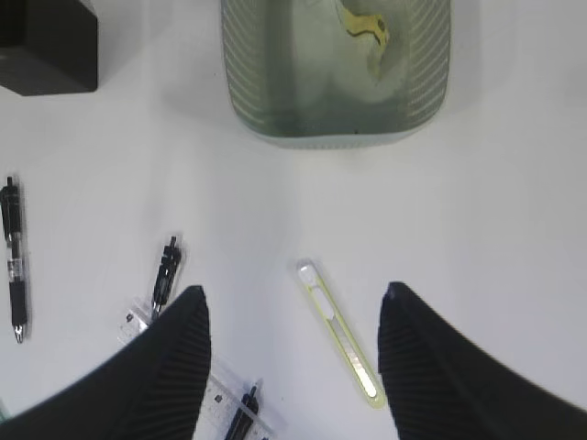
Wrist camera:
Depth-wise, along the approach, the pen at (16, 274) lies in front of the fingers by 24 centimetres.
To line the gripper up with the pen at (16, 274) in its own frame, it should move 23 centimetres to the left and 15 centimetres down.
